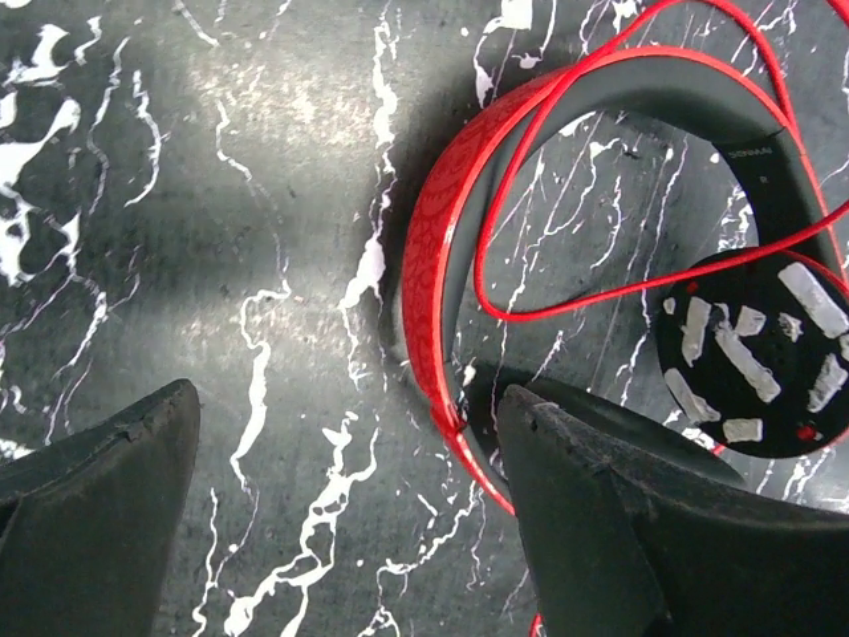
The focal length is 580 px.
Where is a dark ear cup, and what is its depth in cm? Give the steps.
Position in the image: (766, 361)
Opposite edges: (740, 267), (797, 455)
Span in the image = √((797 − 740)² + (455 − 267)²) = 196 px
Real span ≈ 7.7 cm
Depth = focal length × real span / span in the image = 580 × 7.7 / 196 = 22.8 cm
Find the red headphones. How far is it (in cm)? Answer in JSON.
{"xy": [669, 82], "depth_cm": 18.8}
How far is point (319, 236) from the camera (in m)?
0.207
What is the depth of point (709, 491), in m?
0.078
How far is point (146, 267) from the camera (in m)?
0.191
